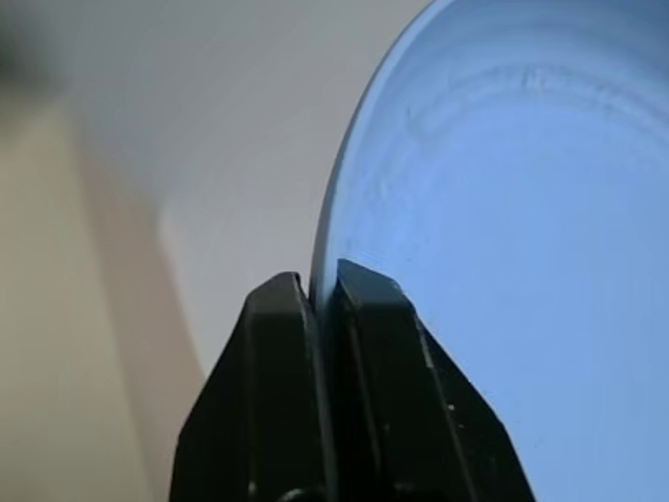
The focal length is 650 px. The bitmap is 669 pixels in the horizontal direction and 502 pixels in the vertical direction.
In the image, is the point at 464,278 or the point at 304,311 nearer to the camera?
the point at 304,311

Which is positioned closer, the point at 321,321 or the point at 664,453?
the point at 321,321

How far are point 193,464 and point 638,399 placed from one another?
118 mm

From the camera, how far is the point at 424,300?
126mm

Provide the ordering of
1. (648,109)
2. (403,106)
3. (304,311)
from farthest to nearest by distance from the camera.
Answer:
(648,109), (403,106), (304,311)

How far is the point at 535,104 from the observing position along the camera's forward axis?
0.157 meters

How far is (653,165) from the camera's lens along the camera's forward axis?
17.9 centimetres

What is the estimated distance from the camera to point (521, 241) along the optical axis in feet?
0.476

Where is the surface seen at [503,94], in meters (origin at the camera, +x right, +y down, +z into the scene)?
(0.038, -0.035, 0.152)

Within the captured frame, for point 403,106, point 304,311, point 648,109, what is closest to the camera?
point 304,311

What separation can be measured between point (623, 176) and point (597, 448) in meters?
0.071

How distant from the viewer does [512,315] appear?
5.41 inches

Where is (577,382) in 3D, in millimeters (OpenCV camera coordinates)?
(50, 27, 140)

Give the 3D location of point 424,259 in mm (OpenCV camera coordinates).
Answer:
(17, 2, 129)

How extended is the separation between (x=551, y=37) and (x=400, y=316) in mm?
107

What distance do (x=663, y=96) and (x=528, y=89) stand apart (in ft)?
0.153

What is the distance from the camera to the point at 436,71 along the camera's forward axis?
135 mm

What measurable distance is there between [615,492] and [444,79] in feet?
0.293

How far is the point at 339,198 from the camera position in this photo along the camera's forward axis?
0.314 ft

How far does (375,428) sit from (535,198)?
3.90 inches

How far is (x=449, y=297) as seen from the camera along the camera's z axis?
5.12 inches

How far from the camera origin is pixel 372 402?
6.7 centimetres
